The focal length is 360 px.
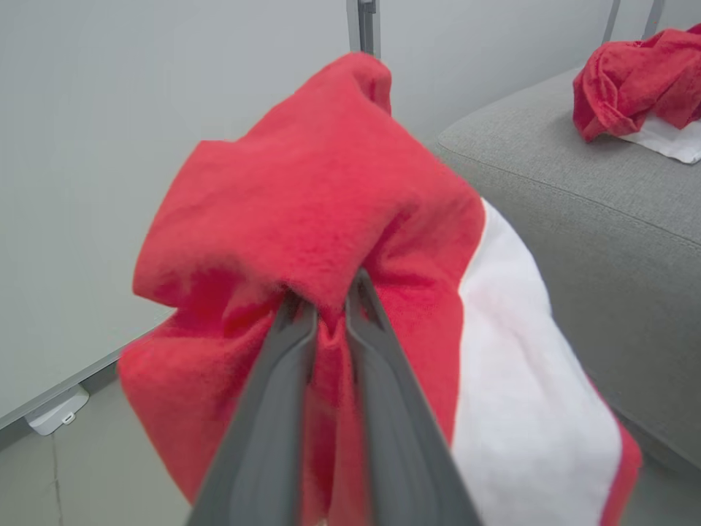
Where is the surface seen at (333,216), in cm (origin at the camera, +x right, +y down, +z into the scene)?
(-0.4, -1.2, 9.1)

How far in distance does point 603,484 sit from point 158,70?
584mm

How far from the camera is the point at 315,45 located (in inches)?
23.11

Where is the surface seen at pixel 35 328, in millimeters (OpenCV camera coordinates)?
(-473, 99, 510)

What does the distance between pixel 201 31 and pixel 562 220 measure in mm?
521

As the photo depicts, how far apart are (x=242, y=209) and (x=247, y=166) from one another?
18 mm

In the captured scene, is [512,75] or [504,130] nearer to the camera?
[504,130]

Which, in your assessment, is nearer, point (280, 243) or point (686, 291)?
point (280, 243)

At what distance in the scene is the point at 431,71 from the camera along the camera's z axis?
792 millimetres

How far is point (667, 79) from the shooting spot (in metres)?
0.341

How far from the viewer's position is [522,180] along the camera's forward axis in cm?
41.9

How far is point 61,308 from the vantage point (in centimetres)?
52.3

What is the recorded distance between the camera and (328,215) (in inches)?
3.61

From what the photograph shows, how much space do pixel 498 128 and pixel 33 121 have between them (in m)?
0.590

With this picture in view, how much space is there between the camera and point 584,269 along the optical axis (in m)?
0.376

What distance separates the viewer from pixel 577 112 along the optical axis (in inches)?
16.17

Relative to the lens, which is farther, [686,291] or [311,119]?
[686,291]

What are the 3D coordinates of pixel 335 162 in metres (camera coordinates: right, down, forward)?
(-0.004, -0.028, 0.099)

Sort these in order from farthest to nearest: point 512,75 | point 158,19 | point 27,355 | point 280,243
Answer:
point 512,75 → point 27,355 → point 158,19 → point 280,243

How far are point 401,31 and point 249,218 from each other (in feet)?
2.461

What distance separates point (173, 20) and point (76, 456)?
0.680 metres

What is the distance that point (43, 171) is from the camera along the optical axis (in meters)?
0.430

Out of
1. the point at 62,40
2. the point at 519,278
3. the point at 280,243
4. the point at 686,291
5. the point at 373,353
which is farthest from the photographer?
the point at 62,40
